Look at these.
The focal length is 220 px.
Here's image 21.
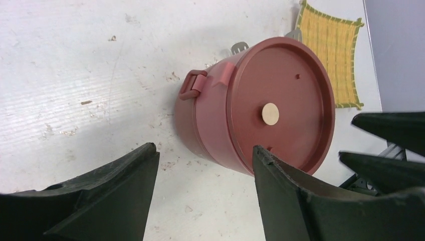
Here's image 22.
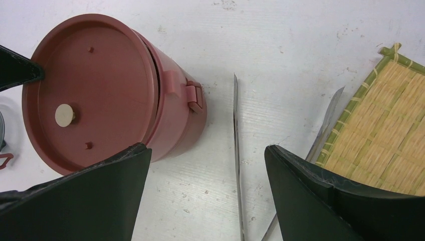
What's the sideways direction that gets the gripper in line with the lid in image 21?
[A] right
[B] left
A
